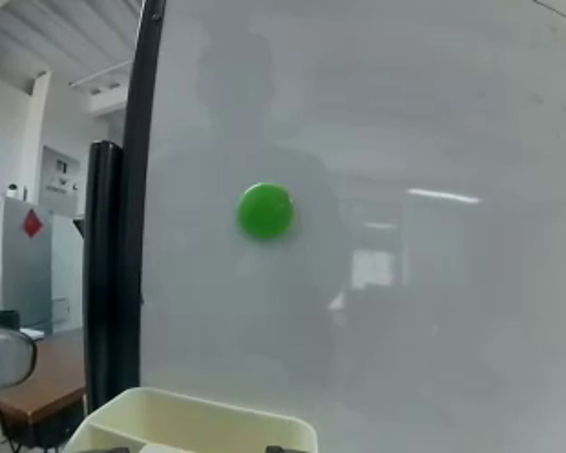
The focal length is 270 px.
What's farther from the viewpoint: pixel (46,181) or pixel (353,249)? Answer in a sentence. Of pixel (46,181) and pixel (353,249), the one farther from the camera is pixel (46,181).
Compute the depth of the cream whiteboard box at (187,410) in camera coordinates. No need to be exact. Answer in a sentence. The camera depth at the cream whiteboard box at (187,410) is 139 mm.
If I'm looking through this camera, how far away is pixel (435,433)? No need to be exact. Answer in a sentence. Pixel (435,433) lies at roughly 144 mm from the camera.
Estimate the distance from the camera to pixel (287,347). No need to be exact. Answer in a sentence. The distance between the camera and pixel (287,347) comes out to 154 mm.
